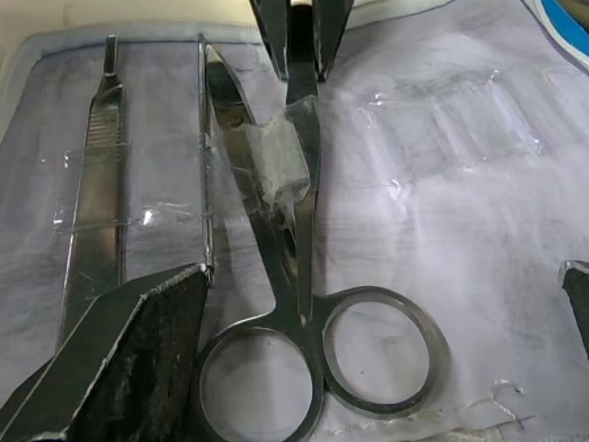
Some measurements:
<question>What distance is the surface at (x=129, y=207) from the camera at? [centimetres] Digits only.</question>
<answer>11.9</answer>
<question>From the camera's point of view, is the surface at (x=408, y=17) more than 7 cm away? True or false?</question>
<answer>True</answer>
<question>From the viewpoint of this shot, is the surface at (x=406, y=21) under 40 cm away? True or false?</question>
<answer>True</answer>
<question>Which of these is closer to the viewer: the surface at (x=584, y=151) or the surface at (x=370, y=34)?</question>
<answer>surface at (x=584, y=151)</answer>
<question>I'm wondering how far the surface at (x=406, y=21) is from the surface at (x=370, y=34). [centimetres] Digits only.</question>
<answer>1.4</answer>
<question>What's the depth to the surface at (x=499, y=234)? [centimetres] Digits only.</question>
<answer>11.1</answer>
<question>From this vantage point, how far off is the surface at (x=269, y=163)? [centimetres] Digits only.</question>
<answer>12.7</answer>
<question>How far apart are the surface at (x=269, y=163) and the surface at (x=408, y=17) in real space, point to point? [centimetres] Digits only.</question>
<answer>8.1</answer>
